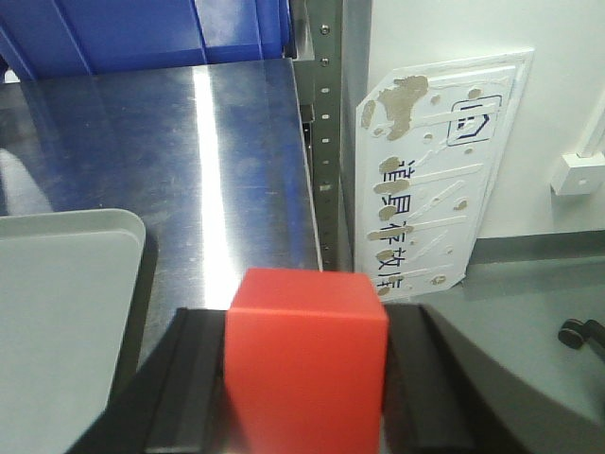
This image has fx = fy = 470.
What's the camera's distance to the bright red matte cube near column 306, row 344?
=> 9.6 cm
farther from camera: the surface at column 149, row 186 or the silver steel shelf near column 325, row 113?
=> The silver steel shelf near column 325, row 113
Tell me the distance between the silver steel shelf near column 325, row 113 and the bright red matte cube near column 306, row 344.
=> 68.0 cm
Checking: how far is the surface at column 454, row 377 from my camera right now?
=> 8.7 cm
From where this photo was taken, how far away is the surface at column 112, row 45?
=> 53.4 cm
